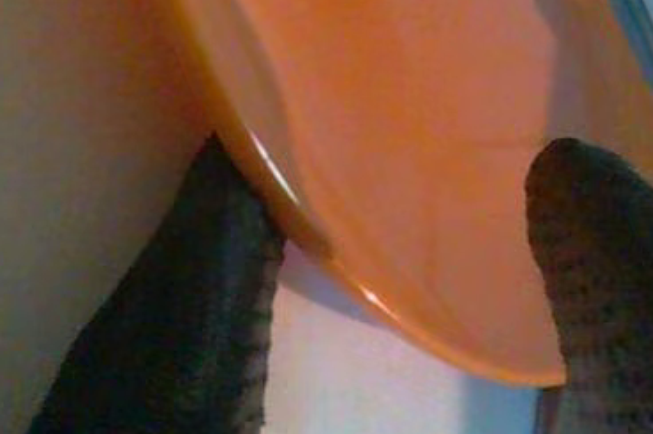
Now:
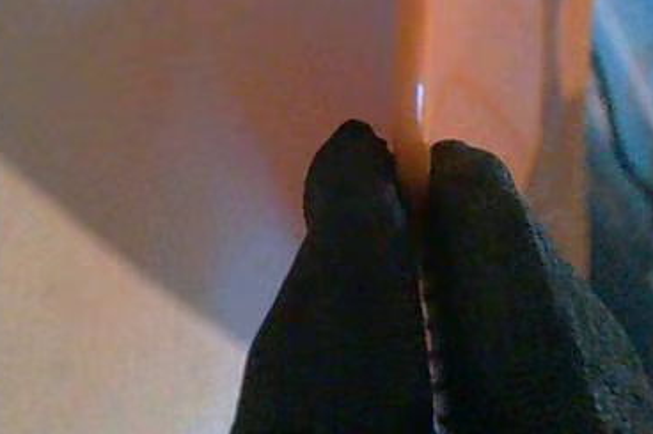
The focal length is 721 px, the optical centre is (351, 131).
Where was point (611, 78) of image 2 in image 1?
out of view
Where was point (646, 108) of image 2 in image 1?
out of view
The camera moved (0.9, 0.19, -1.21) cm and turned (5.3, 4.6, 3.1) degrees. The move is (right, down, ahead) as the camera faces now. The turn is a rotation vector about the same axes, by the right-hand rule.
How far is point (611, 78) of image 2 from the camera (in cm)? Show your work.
Match in image 1: out of view, so can't triangulate
Depth ≈ 49.4 cm
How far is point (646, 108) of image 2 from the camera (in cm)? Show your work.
Match in image 1: out of view, so can't triangulate
Depth ≈ 50.4 cm
